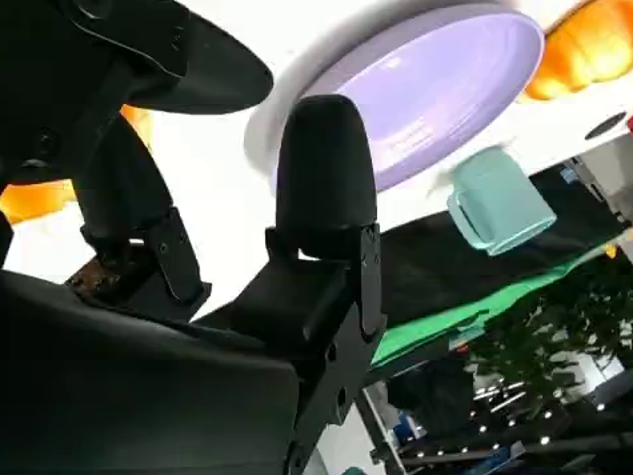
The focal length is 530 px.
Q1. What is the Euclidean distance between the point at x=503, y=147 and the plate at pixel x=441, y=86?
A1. ~0.235 m

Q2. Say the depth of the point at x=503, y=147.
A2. ~0.562 m

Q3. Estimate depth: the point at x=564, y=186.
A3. ~1.176 m

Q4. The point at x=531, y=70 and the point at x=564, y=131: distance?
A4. ~0.315 m

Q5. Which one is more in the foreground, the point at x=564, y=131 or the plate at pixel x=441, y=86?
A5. the plate at pixel x=441, y=86

